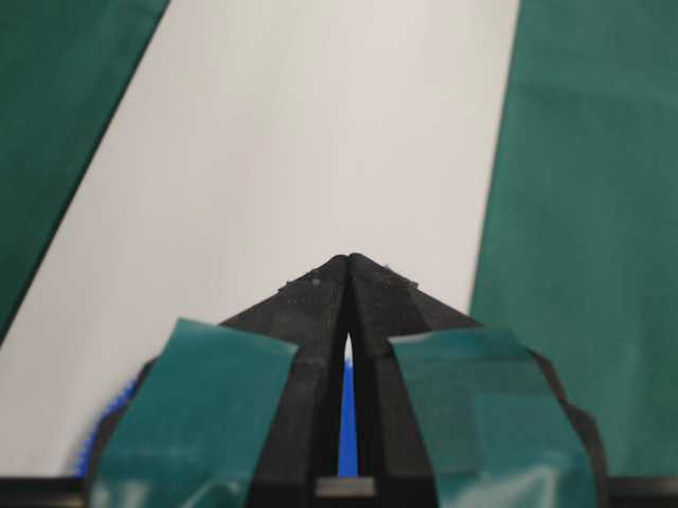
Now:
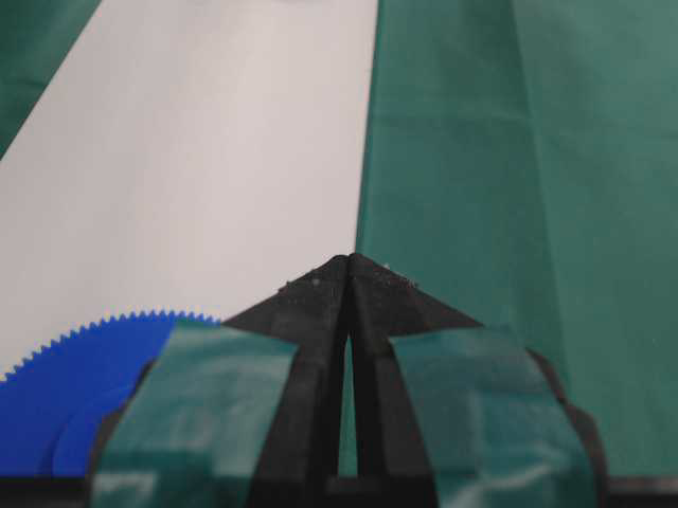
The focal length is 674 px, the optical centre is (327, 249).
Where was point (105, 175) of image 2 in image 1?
[212, 163]
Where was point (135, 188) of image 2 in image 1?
[242, 184]
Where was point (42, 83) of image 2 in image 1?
[147, 32]
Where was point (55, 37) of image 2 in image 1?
out of view
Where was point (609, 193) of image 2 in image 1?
out of view
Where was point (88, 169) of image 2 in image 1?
[194, 155]
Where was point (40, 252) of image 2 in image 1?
[147, 256]
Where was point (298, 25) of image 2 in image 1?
out of view
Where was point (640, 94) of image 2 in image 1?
out of view
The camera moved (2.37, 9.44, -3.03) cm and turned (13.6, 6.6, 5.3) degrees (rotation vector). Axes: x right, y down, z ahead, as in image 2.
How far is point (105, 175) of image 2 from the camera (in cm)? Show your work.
Match in image 1: (212, 163)
Lens distortion: small
Corrected for the turn = (212, 163) rotated by (-13.6, -6.6, -5.3) degrees = (130, 339)
Shift in y = 339 - 175 = 164 px
Pixels from centre = 339 - 249 = 90 px
Depth = (focal length * move down - pixels from centre * move ahead) / shift = (674 * 9.44 - 90 * (-3.03)) / 164 = (6362.56 - (-272.7)) / 164 = 6635.26 / 164 = 40.5 cm
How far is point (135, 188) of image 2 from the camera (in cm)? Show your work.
Match in image 1: (242, 184)
Lens distortion: small
Corrected for the turn = (242, 184) rotated by (-13.6, -6.6, -5.3) degrees = (162, 357)
Shift in y = 357 - 188 = 169 px
Pixels from centre = 357 - 249 = 108 px
Depth = (focal length * move down - pixels from centre * move ahead) / shift = (674 * 9.44 - 108 * (-3.03)) / 169 = (6362.56 - (-327.24)) / 169 = 6689.8 / 169 = 39.6 cm
